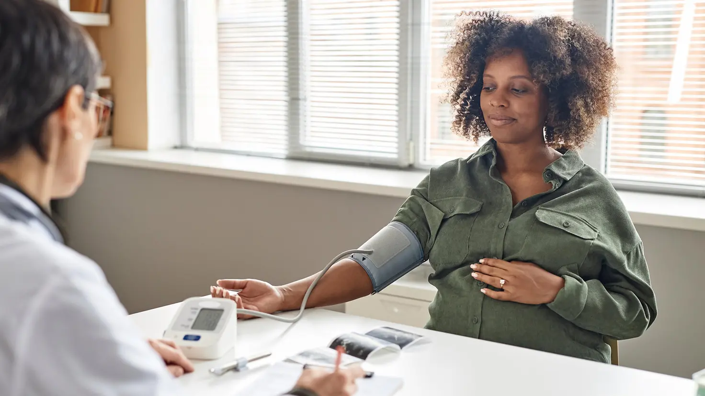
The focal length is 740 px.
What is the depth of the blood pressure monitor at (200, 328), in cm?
137.8
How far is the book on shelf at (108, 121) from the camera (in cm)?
352.9
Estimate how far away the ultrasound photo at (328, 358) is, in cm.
134.4
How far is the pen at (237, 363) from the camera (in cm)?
129.5
